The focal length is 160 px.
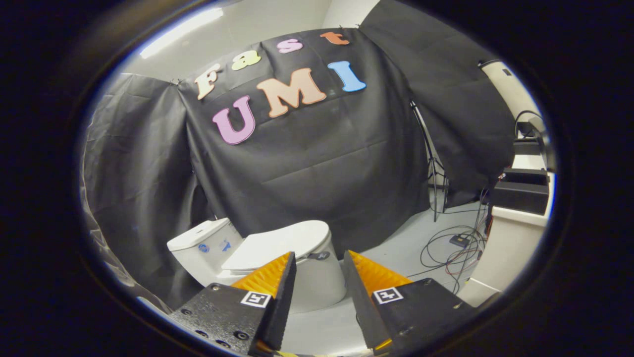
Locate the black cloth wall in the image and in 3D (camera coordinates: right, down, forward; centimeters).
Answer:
(317, 168), at (-2.3, -7.8, 82.6)

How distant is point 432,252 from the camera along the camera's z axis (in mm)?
514

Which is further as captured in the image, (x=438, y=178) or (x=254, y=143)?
(x=438, y=178)

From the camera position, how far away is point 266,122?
799mm

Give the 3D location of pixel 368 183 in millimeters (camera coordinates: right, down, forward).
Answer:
(258, 11, 849)

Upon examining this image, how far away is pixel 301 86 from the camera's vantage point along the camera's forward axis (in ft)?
2.50

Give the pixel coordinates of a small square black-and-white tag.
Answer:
(256, 299)

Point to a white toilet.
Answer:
(317, 282)

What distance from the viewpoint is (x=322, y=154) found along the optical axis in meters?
0.82

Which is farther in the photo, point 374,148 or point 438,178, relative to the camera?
point 438,178

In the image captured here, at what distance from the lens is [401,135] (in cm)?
85.2

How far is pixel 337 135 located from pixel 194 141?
952 mm

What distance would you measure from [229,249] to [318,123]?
2.801ft

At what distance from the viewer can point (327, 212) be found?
85.4cm

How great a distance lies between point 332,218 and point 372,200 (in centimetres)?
25.8

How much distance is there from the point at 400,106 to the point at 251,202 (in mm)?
1133

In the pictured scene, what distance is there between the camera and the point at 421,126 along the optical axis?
0.90 meters

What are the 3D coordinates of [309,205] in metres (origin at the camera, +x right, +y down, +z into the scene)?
(-0.066, 0.144, 0.843)

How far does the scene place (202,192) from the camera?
2.548ft

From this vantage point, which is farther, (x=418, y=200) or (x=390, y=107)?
(x=418, y=200)

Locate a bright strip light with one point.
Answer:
(181, 32)

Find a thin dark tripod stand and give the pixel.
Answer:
(434,172)

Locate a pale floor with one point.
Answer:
(396,248)
